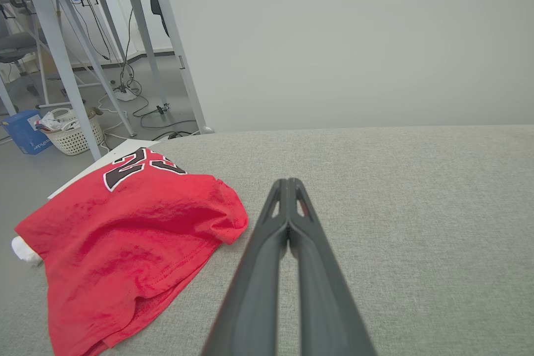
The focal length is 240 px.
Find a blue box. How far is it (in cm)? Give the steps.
Location: (28, 137)
Edges: (18, 113), (36, 153)
Apparent span = √((36 - 18)² + (153 - 113)²) = 44 px
Real span ≈ 21.2 cm
Distance = focal length · real span / apparent span = 240 · 21.2 / 44 = 115.6 cm
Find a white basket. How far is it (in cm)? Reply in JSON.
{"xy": [68, 140], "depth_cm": 112.1}
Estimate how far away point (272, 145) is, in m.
0.41
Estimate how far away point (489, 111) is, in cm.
59.5
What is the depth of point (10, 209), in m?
0.91
